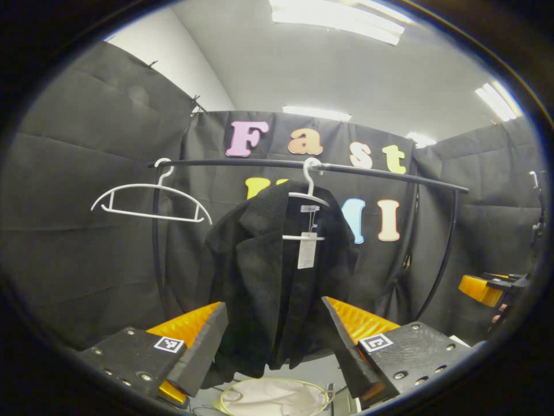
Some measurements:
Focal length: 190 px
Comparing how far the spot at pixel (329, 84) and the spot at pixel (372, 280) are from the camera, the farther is the spot at pixel (329, 84).
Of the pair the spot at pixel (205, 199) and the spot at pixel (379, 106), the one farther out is the spot at pixel (379, 106).
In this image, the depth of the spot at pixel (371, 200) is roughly 115.3cm.
